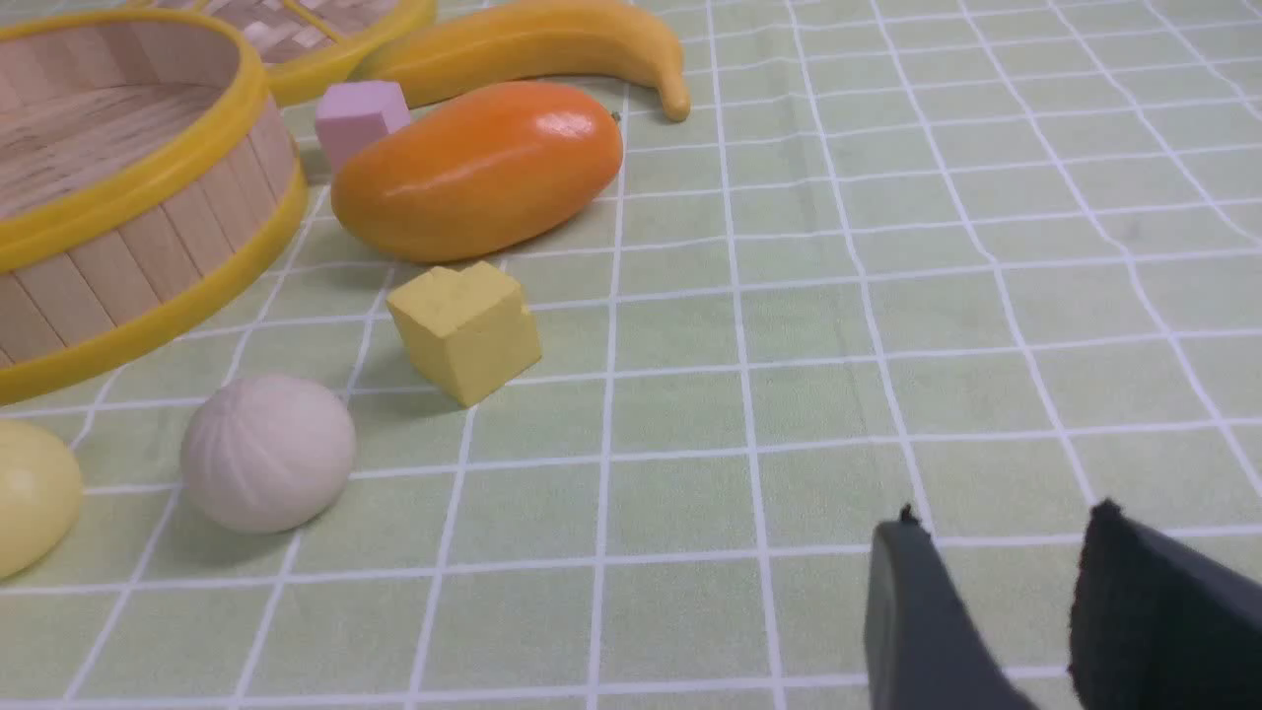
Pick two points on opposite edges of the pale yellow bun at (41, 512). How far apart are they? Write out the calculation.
Physical span: about 4.1 cm
Endpoints: (41, 428), (41, 558)
Span in pixels = 558 - 428 = 130 px
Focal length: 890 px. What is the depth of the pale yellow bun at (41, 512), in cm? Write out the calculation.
Depth = focal length * physical span / span in pixels = 890 * 4.1 / 130 = 28.1 cm
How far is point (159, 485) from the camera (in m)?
0.305
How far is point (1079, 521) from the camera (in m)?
0.259
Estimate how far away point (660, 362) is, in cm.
32.5
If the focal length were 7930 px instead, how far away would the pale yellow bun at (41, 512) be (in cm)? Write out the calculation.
Depth = focal length * physical span / span in pixels = 7930 * 4.1 / 130 = 250.1 cm
